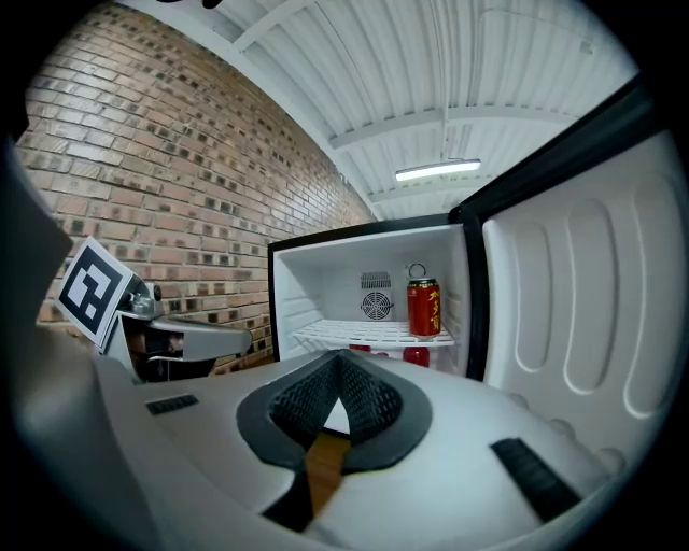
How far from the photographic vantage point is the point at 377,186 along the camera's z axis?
105.56 inches

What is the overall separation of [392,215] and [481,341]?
396.3 centimetres

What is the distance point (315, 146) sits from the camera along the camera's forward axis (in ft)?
4.092

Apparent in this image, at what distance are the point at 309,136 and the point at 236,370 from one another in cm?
173.5

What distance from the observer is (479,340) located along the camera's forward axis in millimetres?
162

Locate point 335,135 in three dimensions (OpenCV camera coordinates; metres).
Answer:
(-0.111, -1.582, 1.541)

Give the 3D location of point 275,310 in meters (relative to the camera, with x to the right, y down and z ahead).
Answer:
(-0.159, 0.087, 0.348)

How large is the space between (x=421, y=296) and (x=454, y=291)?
0.061 m

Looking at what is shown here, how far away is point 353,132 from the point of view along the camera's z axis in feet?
4.957

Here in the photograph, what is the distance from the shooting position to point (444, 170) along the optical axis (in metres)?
1.668

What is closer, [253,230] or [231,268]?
[231,268]

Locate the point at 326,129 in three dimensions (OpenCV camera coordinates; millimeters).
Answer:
(-199, -1559, 1432)

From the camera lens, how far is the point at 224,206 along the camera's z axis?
59.1cm

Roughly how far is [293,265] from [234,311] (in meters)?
0.459

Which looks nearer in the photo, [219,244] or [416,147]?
[219,244]

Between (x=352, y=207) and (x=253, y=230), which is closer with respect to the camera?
(x=253, y=230)

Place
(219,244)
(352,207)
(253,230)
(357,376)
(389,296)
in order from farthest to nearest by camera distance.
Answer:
(352,207) > (253,230) > (219,244) > (389,296) > (357,376)

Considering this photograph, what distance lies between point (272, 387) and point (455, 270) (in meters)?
0.290

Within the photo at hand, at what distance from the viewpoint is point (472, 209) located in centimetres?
16.6

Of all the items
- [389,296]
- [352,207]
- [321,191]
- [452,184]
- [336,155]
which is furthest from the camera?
[452,184]

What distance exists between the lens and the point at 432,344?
10.18 inches

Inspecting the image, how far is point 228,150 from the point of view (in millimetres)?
567

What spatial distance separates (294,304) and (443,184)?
3241mm
